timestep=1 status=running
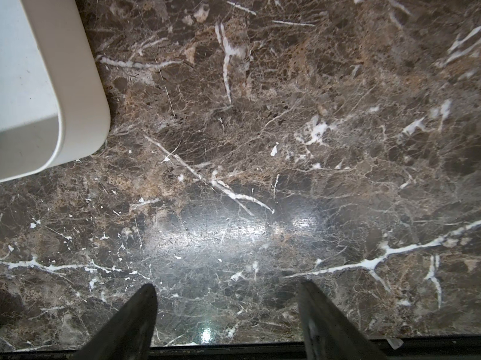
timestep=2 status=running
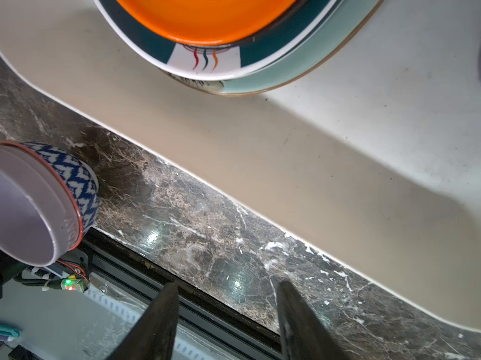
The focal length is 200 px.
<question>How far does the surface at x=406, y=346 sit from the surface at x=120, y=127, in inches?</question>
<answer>13.7 in.</answer>
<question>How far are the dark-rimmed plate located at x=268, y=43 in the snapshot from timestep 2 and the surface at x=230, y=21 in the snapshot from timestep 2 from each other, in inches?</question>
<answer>1.0 in.</answer>
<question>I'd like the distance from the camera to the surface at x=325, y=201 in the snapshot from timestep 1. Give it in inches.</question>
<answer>9.2 in.</answer>
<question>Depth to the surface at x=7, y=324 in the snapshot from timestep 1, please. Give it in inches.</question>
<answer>12.9 in.</answer>
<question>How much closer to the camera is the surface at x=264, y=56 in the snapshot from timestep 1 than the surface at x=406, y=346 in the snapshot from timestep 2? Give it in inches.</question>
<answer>1.4 in.</answer>
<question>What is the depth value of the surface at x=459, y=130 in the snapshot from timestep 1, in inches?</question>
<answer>8.2 in.</answer>
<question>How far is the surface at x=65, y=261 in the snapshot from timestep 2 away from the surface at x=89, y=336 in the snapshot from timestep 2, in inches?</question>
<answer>8.6 in.</answer>
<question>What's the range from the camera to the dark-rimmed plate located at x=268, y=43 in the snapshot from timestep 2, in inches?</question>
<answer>4.8 in.</answer>
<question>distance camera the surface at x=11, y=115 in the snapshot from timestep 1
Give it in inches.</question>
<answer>9.1 in.</answer>
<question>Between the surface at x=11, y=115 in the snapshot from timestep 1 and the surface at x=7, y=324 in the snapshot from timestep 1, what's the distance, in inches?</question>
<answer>13.6 in.</answer>
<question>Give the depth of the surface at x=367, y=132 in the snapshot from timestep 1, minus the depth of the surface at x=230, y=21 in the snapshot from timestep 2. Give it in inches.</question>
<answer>3.9 in.</answer>
